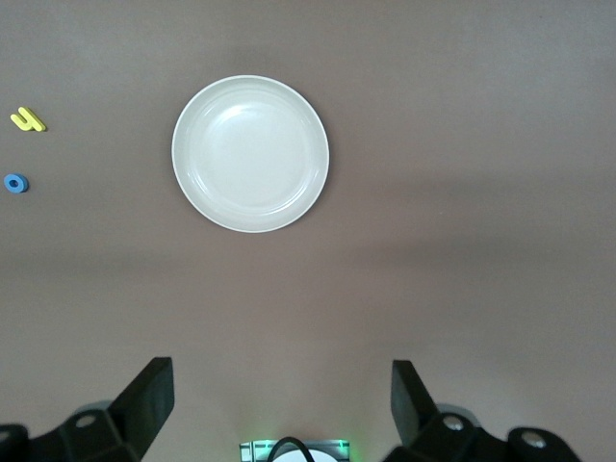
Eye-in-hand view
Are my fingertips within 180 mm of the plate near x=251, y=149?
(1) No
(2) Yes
1
